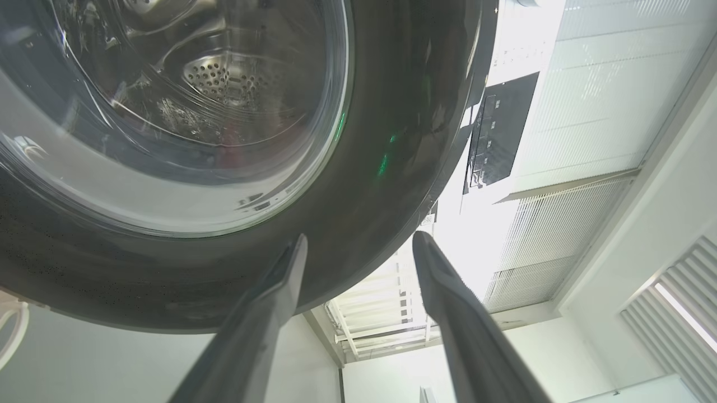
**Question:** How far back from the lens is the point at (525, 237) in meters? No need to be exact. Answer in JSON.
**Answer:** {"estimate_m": 2.0}

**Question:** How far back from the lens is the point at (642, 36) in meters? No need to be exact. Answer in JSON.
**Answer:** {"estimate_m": 1.2}

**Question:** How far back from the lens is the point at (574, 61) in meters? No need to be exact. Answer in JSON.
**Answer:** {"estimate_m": 1.3}

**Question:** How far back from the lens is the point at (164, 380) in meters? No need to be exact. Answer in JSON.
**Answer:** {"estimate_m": 0.7}

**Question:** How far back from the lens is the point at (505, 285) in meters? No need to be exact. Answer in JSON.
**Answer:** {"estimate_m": 2.4}

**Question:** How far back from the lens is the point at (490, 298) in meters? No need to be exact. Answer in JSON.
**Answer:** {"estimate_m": 2.5}

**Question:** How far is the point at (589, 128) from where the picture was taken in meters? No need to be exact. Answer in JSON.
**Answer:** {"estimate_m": 1.5}

